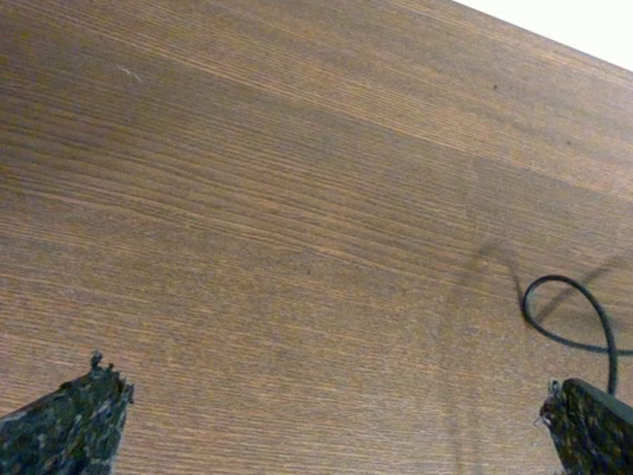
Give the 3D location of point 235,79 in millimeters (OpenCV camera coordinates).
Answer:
(-53, -103, 299)

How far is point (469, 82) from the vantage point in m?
0.35

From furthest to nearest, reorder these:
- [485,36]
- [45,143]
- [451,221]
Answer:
[485,36] → [451,221] → [45,143]

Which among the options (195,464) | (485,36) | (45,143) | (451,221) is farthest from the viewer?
(485,36)

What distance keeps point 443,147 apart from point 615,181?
0.16m

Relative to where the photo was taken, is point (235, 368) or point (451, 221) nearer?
point (235, 368)

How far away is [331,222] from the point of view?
28.2 cm

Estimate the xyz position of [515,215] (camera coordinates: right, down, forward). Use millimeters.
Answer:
(145, -16, 318)

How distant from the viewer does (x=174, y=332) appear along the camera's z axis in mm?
240

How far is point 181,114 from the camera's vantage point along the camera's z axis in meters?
0.28

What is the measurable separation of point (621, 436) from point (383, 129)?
0.27m

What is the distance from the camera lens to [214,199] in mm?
269

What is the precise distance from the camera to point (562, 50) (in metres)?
0.39

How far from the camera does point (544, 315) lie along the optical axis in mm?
296

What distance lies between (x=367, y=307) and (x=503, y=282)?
101 mm

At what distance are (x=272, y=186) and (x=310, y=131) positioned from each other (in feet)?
0.16

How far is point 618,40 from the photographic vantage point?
0.39 metres

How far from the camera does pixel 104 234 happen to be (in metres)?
0.25

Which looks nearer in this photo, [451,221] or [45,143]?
[45,143]

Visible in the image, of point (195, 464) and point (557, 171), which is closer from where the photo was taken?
point (195, 464)

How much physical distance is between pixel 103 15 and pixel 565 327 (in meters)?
0.36

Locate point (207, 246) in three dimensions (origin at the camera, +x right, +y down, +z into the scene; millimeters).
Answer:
(-61, 5, 259)

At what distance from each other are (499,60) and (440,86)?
7.1 centimetres
